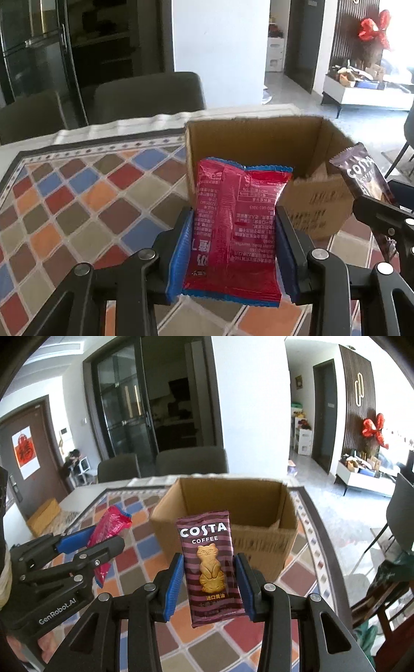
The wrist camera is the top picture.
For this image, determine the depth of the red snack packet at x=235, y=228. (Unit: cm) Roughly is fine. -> about 11 cm
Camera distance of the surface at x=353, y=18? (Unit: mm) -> about 1671 mm
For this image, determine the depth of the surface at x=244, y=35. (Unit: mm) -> about 1196 mm
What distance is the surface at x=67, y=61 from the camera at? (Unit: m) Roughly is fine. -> about 1.19 m
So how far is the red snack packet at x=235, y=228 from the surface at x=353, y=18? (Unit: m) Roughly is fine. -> about 2.77 m
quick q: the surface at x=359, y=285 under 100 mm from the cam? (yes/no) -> yes
